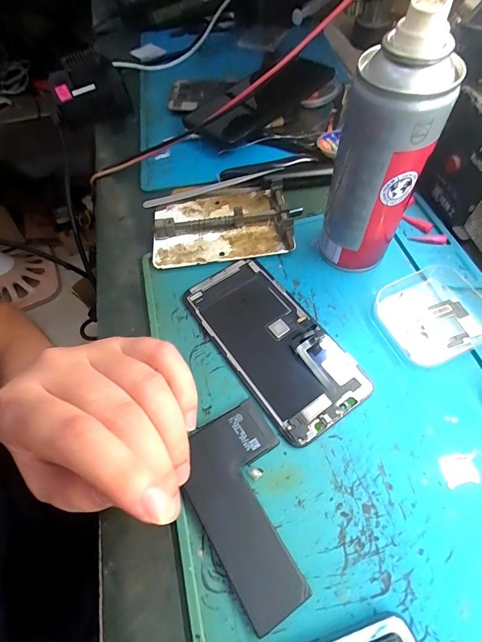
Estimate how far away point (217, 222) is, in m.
0.28
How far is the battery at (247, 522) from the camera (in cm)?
18.8
